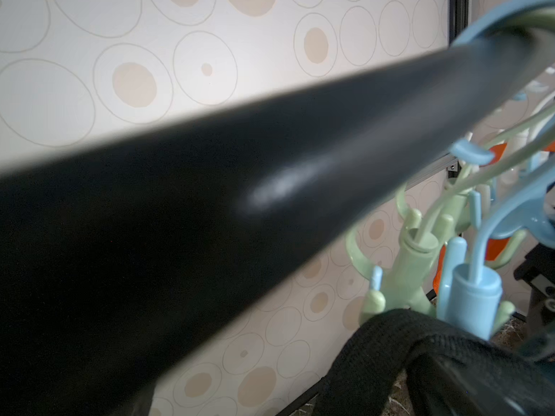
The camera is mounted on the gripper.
(1) Is the strap near (404, 343) on the gripper's right or left side?
Solution: With respect to the fingers, the strap near (404, 343) is located on the right.
(2) What distance separates the strap near (404, 343) from the camera, in meters?
Solution: The depth of the strap near (404, 343) is 0.088 m.
